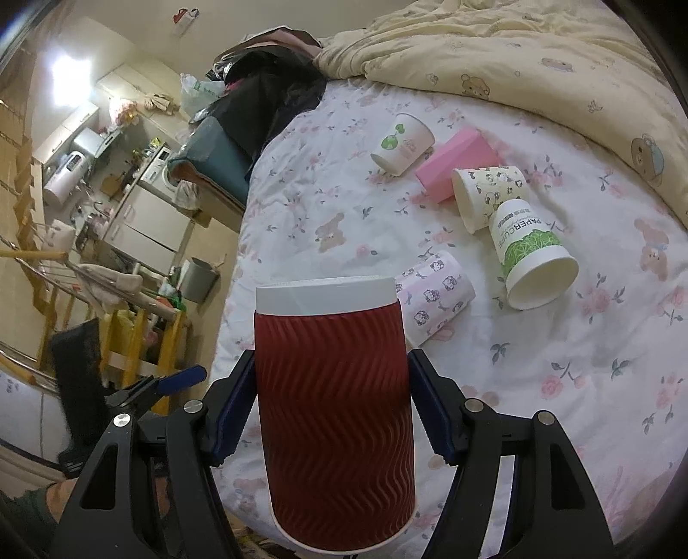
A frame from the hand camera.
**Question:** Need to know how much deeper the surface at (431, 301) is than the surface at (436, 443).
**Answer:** 124 mm

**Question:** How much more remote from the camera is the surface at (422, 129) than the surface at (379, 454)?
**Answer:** 216 mm

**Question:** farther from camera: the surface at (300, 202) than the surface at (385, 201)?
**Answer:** Yep

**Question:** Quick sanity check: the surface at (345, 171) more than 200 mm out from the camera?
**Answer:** Yep

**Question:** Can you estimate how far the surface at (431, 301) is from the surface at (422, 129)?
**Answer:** 251 mm

